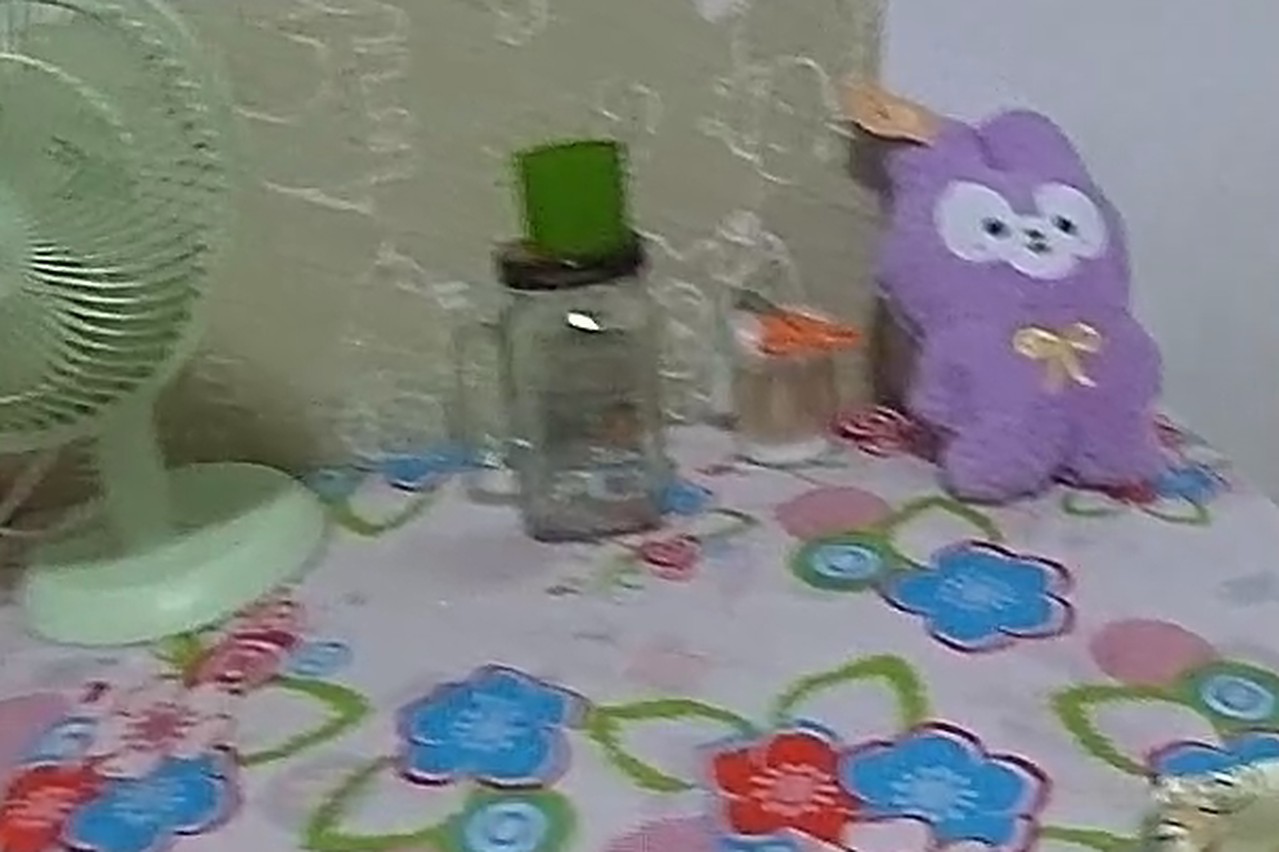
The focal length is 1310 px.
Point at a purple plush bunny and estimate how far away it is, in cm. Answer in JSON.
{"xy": [1009, 278], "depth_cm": 64.3}
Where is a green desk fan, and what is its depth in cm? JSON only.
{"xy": [1, 155], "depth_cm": 41.0}
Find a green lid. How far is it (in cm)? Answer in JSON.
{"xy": [576, 182], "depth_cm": 56.6}
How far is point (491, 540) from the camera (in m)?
0.635
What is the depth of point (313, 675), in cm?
53.1
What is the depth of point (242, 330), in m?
0.686
